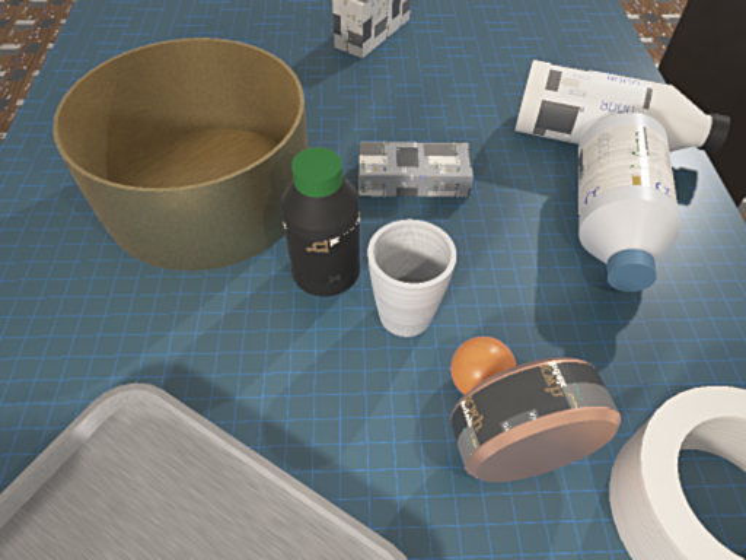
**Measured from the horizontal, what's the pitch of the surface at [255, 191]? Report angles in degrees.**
89

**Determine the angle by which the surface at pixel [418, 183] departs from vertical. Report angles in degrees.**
2

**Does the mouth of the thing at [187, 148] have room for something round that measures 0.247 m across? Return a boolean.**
False

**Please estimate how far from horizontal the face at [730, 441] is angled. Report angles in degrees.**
90

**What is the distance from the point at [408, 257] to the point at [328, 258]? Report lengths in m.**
0.054

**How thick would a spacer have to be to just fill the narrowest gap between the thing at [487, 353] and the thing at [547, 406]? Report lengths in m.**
0.010

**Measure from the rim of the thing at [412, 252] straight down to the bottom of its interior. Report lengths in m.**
0.063

